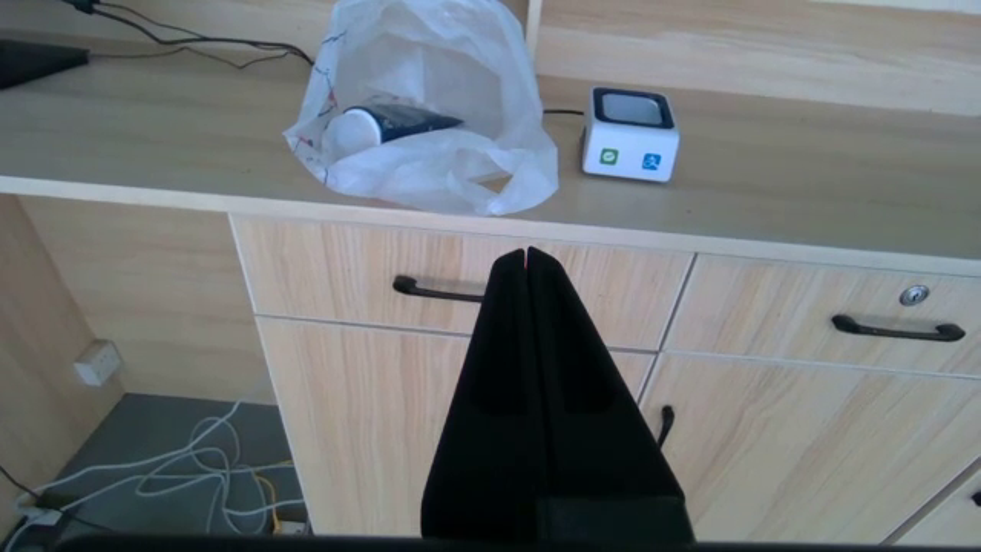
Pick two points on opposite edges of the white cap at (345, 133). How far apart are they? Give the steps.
Real size ≈ 5.7 cm
Edges: (323, 142), (377, 122)
Size in the image = √((377 − 323)² + (142 − 122)²) = 58 px
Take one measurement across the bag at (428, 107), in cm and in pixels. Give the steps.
Real size ≈ 24.3 cm
Edges: (302, 107), (541, 107)
Size in the image = 541 − 302 = 239 px
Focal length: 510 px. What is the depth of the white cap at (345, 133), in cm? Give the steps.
Depth = focal length × real size / size in the image = 510 × 5.7 / 58 = 50.1 cm
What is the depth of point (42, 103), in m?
0.60
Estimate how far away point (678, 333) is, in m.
0.55
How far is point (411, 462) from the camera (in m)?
0.71
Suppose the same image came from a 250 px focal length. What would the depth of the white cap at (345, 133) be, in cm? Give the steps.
Depth = focal length × real size / size in the image = 250 × 5.7 / 58 = 24.6 cm
